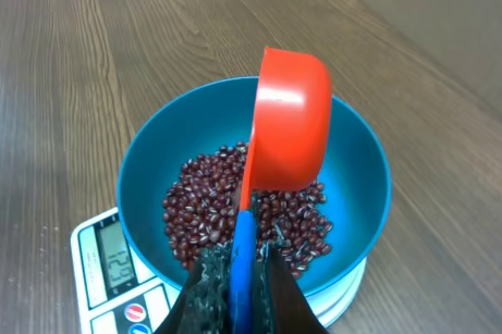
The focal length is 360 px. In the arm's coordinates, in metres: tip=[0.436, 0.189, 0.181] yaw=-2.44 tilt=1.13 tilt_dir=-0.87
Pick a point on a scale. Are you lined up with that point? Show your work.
Scale: at (126, 299)
Where the gripper would land if it went straight down: (252, 266)
Offset right in the picture: about -0.090 m
Offset up in the picture: about 0.038 m (measured parallel to the ground, though from here the point appears below the landing spot)
Picture right, in the arm's axes = (cos(yaw), sin(yaw)) = (cos(-2.44), sin(-2.44)) = (-0.764, -0.645)
Picture up, in the arm's axes = (-sin(yaw), cos(yaw)) = (0.645, -0.764)
Move = offset right * picture right + offset up * picture up = -0.090 * (-0.764, -0.645) + 0.038 * (0.645, -0.764) = (0.093, 0.029) m
Goal = tip + move = (0.436, 0.189) + (0.093, 0.029) = (0.529, 0.218) m
Length of the move = sqrt(0.093^2 + 0.029^2) = 0.097 m
Lined up (within 0.02 m)? 0.097 >= 0.02, so no
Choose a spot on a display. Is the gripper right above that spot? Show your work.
Display: at (117, 254)
Where the gripper would land if it went straight down: (252, 266)
Offset right in the picture: about -0.107 m
Offset up in the picture: about 0.072 m
Picture right, in the arm's axes = (cos(yaw), sin(yaw)) = (cos(-2.44), sin(-2.44)) = (-0.764, -0.645)
Picture up, in the arm's axes = (-sin(yaw), cos(yaw)) = (0.645, -0.764)
Move = offset right * picture right + offset up * picture up = -0.107 * (-0.764, -0.645) + 0.072 * (0.645, -0.764) = (0.128, 0.014) m
Goal = tip + move = (0.436, 0.189) + (0.128, 0.014) = (0.564, 0.203) m
Length of the move = sqrt(0.128^2 + 0.014^2) = 0.129 m
Lined up (within 0.02 m)? 0.129 >= 0.02, so no
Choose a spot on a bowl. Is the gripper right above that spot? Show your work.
Bowl: at (201, 122)
Where the gripper would land if it went straight down: (252, 266)
Offset right in the picture: about -0.041 m
Offset up in the picture: about 0.156 m
Picture right, in the arm's axes = (cos(yaw), sin(yaw)) = (cos(-2.44), sin(-2.44)) = (-0.764, -0.645)
Picture up, in the arm's axes = (-sin(yaw), cos(yaw)) = (0.645, -0.764)
Move = offset right * picture right + offset up * picture up = -0.041 * (-0.764, -0.645) + 0.156 * (0.645, -0.764) = (0.132, -0.093) m
Goal = tip + move = (0.436, 0.189) + (0.132, -0.093) = (0.568, 0.096) m
Length of the move = sqrt(0.132^2 + (-0.093)^2) = 0.161 m
Lined up (within 0.02 m)? 0.161 >= 0.02, so no
